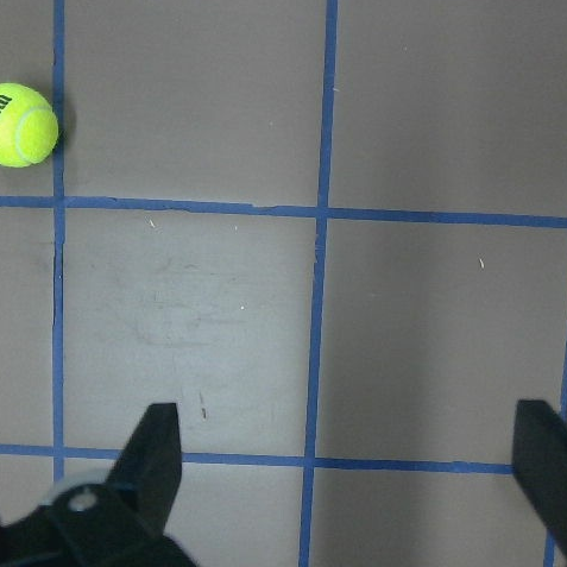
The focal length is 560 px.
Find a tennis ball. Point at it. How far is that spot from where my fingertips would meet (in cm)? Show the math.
Where the fingertips would meet: pixel (345, 414), depth ≈ 15.9 cm
Tennis ball: pixel (12, 120), depth ≈ 44.0 cm
Forward = object depth - fingertip depth = 44.0 - 15.9 = 28.1 cm
Right of the fingertips ≈ -24.4 cm
Down from the fingertips ≈ -16.5 cm
Distance = √(forward² + right² + down²) = √(28.1² + (-24.4)² + (-16.5)²) = 40.7 cm
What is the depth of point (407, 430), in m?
0.528
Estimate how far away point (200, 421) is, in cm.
52.6
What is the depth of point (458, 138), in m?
0.500
